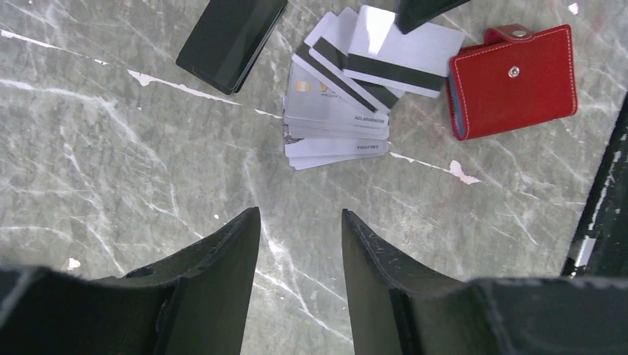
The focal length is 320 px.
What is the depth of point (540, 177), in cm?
29.2
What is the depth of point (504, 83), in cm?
26.6
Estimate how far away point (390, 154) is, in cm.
28.7
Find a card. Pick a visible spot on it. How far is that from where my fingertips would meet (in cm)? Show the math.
Where the fingertips would meet: pixel (300, 217), depth ≈ 14.9 cm
Card: pixel (398, 61), depth ≈ 25.7 cm
Forward = object depth − fingertip depth = 25.7 − 14.9 = 10.8 cm
Right of the fingertips ≈ 7.5 cm
Down from the fingertips ≈ -11.3 cm
Straight-line distance = √(forward² + right² + down²) = √(10.8² + 7.5² + (-11.3)²) = 17.3 cm
